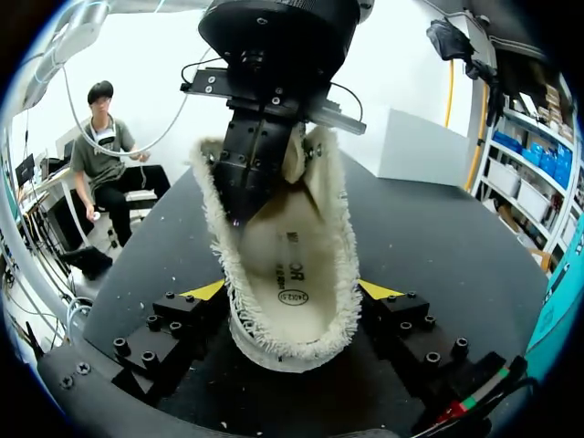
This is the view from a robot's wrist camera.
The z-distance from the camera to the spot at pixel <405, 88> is 120 cm.
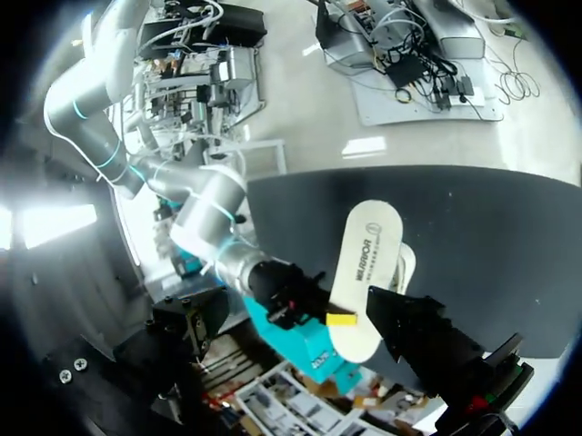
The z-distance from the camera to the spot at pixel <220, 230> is 33 cm.
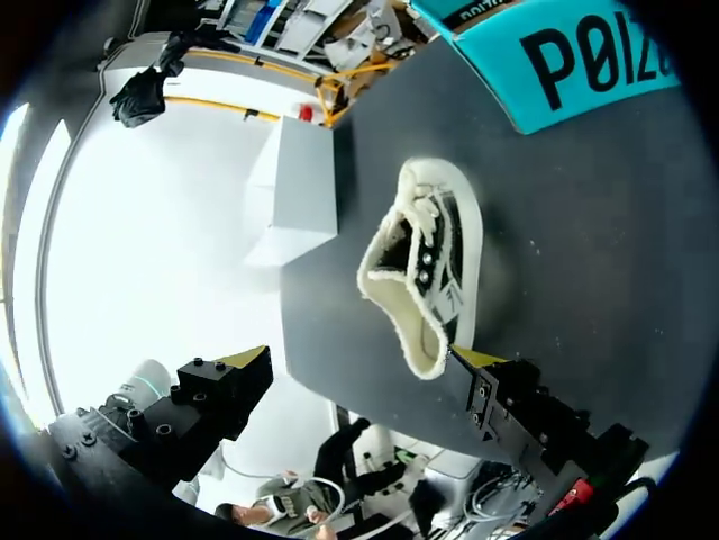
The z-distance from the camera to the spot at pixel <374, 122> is 41 cm.
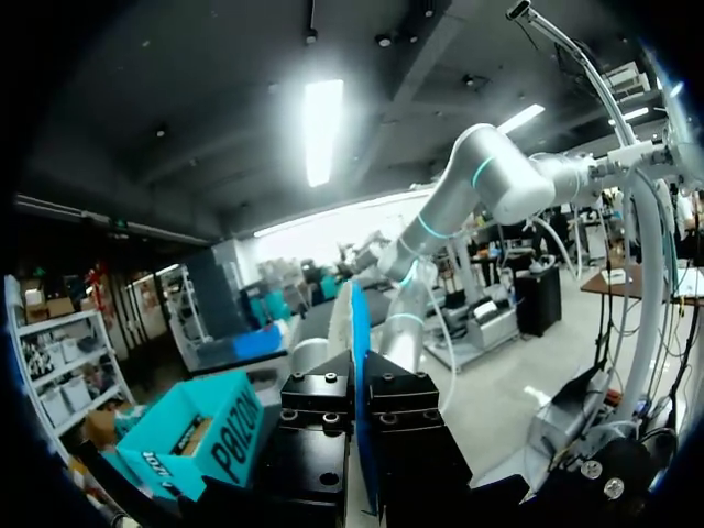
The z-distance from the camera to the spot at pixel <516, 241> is 197 cm.
